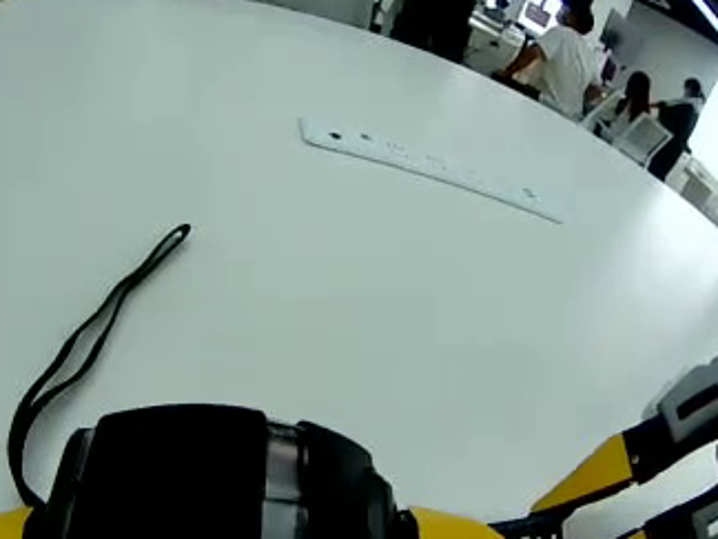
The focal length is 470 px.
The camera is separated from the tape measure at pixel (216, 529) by 0.08 meters.
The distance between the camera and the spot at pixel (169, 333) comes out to 0.20 meters.
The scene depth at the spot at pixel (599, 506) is 0.23 meters.
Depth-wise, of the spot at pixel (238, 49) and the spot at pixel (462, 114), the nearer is the spot at pixel (238, 49).
